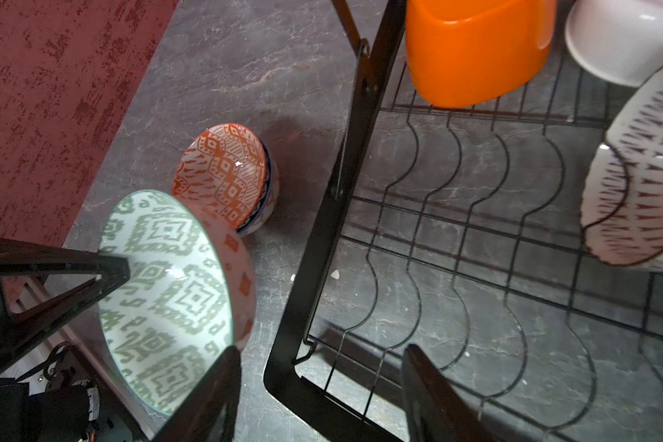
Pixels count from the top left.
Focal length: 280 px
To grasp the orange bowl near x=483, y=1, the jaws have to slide right.
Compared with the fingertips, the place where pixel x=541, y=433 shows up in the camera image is lower.
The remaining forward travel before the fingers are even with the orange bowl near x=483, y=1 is 16cm.
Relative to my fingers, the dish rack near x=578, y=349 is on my right.
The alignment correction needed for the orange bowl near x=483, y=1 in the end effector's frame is 11cm to the right and 11cm up.
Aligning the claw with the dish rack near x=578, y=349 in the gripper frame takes 19cm to the right and 9cm down.
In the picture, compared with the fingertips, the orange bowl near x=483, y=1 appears higher.
